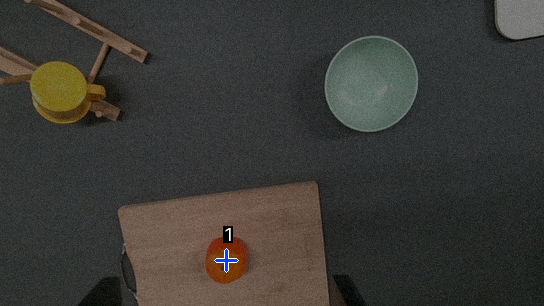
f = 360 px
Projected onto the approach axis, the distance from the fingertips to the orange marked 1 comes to 0.37 m.
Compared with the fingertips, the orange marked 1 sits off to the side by 0.03 m left.
